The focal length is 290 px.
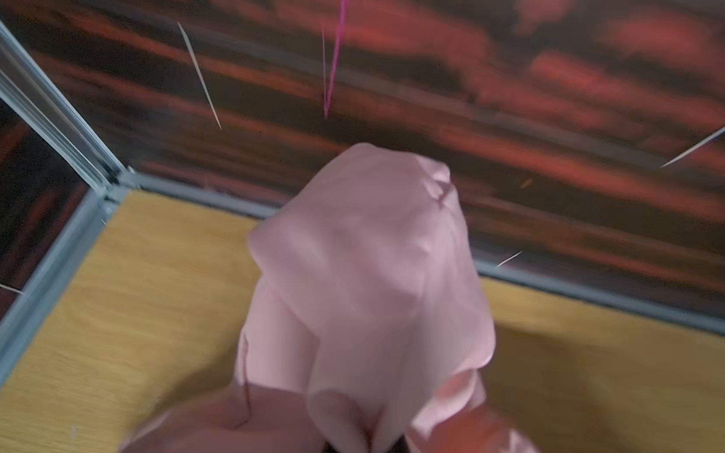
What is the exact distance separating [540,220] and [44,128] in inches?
26.12

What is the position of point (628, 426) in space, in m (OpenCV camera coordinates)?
(0.388, 0.273, 0.420)

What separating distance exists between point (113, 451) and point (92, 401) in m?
0.061

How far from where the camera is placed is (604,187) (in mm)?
313

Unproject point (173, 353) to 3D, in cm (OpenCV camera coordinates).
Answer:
(-24.6, 15.4, 37.7)

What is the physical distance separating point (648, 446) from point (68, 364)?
0.786m

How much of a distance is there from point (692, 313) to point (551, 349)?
328 millimetres

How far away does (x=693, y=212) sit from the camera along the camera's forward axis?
320mm

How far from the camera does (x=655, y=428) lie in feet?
1.390

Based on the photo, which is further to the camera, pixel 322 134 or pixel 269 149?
pixel 269 149

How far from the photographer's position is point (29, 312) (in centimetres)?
40.5

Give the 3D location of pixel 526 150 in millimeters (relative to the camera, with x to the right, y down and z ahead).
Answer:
(164, -70, 294)

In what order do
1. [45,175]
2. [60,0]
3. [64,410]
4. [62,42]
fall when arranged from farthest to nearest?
[45,175]
[64,410]
[62,42]
[60,0]

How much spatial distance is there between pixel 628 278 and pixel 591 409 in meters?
0.205

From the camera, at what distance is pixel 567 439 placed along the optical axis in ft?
1.313

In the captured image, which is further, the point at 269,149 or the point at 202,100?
the point at 269,149

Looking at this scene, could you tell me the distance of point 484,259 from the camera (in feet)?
1.680

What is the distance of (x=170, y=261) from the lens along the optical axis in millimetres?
426

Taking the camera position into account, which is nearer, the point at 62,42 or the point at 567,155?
the point at 567,155

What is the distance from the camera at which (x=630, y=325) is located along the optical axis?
492 millimetres

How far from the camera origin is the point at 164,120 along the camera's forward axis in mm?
374

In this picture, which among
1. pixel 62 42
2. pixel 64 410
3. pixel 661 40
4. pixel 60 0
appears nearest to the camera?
pixel 661 40

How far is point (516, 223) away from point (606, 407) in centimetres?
29.7
